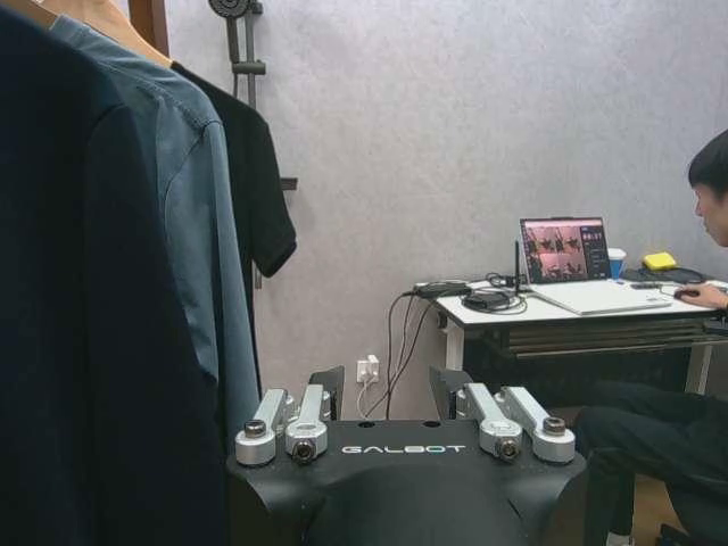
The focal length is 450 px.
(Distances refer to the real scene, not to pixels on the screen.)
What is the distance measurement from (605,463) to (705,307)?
0.634 meters

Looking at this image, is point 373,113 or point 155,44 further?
point 373,113

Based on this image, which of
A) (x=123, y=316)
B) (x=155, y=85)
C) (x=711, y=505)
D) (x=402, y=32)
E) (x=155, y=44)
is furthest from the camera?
(x=402, y=32)

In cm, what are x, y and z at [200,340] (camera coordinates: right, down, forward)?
(-17.6, 6.7, 47.6)

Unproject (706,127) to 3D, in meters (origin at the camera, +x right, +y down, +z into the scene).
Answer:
(1.395, -0.613, 1.830)

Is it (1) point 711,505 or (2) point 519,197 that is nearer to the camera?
(1) point 711,505

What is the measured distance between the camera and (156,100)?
1.453 ft

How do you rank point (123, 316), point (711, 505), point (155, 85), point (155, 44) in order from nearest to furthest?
point (123, 316)
point (155, 85)
point (155, 44)
point (711, 505)

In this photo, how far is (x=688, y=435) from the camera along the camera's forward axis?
3.335ft

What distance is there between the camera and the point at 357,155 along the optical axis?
5.302 feet

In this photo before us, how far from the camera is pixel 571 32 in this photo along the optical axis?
5.449 ft

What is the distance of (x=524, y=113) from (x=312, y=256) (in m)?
0.965

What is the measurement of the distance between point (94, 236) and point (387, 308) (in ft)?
4.808

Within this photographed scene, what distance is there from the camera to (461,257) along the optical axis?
1.762m

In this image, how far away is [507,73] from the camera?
5.414ft

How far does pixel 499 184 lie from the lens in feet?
5.677

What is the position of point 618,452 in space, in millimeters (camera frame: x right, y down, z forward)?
(606, 421, 1074)

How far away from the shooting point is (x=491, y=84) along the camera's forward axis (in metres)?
1.649

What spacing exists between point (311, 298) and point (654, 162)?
1494 mm

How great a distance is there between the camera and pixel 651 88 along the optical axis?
1.757m

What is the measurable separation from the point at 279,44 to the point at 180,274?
1299mm

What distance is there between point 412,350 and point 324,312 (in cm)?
38.3
